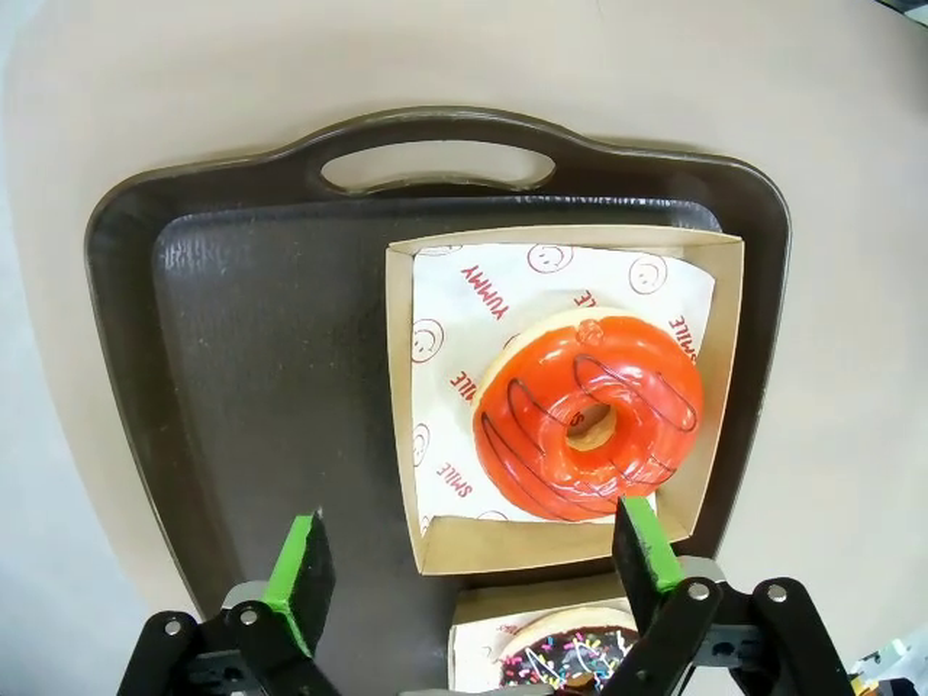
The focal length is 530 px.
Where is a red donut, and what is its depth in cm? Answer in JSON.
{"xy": [601, 358], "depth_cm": 18.1}
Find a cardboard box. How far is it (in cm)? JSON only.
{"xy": [456, 544], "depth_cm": 23.7}
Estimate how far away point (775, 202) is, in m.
0.177
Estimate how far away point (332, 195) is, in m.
0.187
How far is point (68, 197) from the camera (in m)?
0.182
